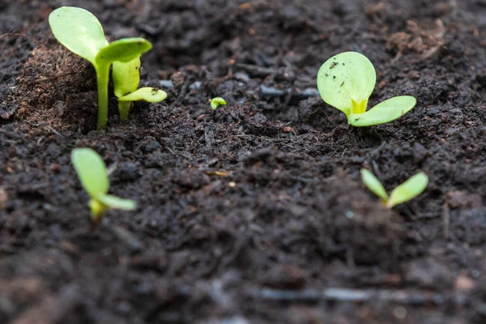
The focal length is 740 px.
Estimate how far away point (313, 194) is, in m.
0.248
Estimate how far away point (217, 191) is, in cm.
25.2
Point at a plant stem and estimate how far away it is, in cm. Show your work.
Pixel: (102, 95)
Edge pixels: (102, 129), (103, 64)
Size in pixels = sqrt((103 - 102)^2 + (129 - 64)^2) = 65 px
Physical size ≈ 2.3 cm
Depth = focal length * physical size / size in pixels = 740 * 2.3 / 65 = 26.2 cm
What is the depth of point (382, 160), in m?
0.261
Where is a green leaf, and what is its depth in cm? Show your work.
Pixel: (384, 112)
Edge pixels: (350, 123), (416, 100)
Size in pixels = sqrt((416 - 350)^2 + (123 - 100)^2) = 70 px
Physical size ≈ 2.5 cm
Depth = focal length * physical size / size in pixels = 740 * 2.5 / 70 = 26.4 cm
